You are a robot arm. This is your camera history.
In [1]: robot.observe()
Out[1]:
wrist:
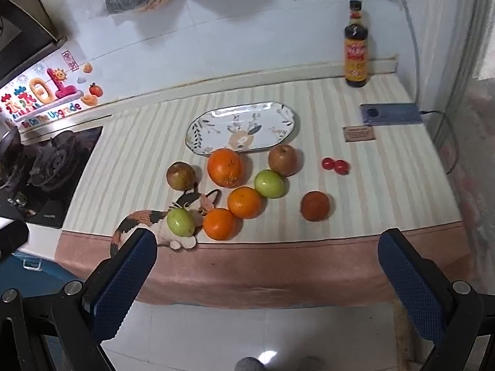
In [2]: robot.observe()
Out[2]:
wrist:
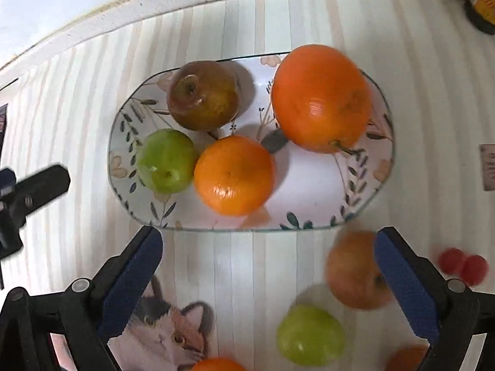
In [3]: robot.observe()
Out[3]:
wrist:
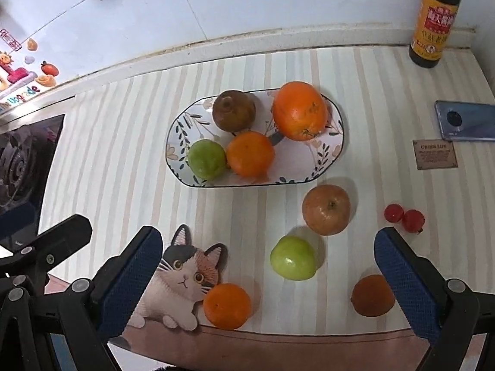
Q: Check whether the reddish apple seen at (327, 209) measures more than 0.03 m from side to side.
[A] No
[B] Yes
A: B
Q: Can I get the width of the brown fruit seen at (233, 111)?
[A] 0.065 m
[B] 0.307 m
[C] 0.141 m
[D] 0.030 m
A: A
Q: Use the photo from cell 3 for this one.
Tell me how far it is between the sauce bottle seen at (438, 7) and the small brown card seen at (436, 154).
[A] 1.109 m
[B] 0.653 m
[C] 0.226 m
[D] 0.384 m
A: C
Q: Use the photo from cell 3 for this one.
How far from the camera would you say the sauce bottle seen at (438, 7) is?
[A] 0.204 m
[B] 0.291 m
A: B
